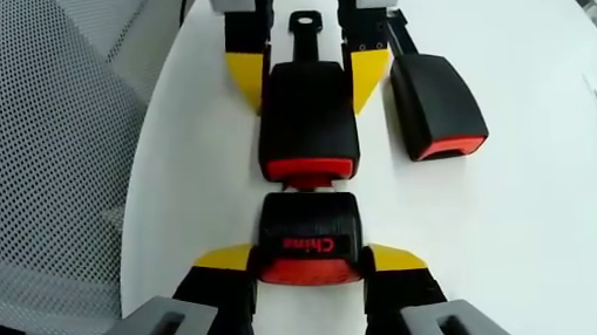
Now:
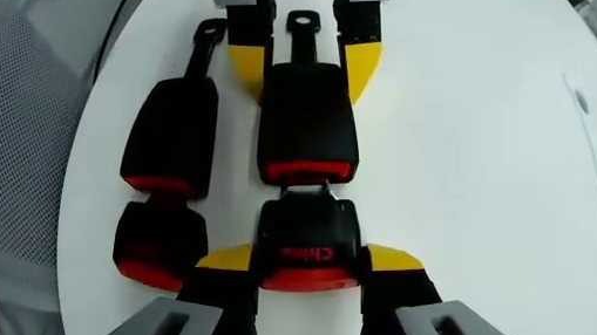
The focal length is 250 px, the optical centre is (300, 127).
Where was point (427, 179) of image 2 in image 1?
[508, 156]
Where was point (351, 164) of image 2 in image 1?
moved
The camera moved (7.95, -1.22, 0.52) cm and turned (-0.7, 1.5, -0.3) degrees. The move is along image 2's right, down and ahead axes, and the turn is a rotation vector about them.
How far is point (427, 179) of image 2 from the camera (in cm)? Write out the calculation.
In image 1: (508, 156)
Lens distortion: too large to triangulate
Estimated depth ≈ 15.0 cm
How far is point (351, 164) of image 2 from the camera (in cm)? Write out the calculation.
In image 1: it moved, so can't triangulate
Estimated depth ≈ 12.8 cm
